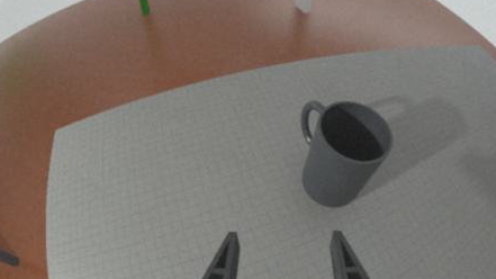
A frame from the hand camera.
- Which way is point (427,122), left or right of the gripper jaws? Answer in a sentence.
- To line up with point (427,122), the gripper must shift right.
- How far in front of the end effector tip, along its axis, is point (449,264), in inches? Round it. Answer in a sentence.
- The forward distance from the fingertips along the gripper's pointing direction to point (449,264) is 2 inches.
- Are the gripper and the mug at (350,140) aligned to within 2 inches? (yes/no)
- no
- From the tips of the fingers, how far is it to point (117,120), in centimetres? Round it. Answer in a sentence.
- The distance separating point (117,120) from the fingertips is 35 centimetres.
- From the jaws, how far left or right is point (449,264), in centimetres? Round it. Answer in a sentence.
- Compared with the fingertips, point (449,264) sits off to the side by 21 centimetres right.
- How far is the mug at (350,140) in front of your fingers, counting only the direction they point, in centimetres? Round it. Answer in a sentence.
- The mug at (350,140) lies ahead of the gripper tips, along the gripper axis, by 18 centimetres.
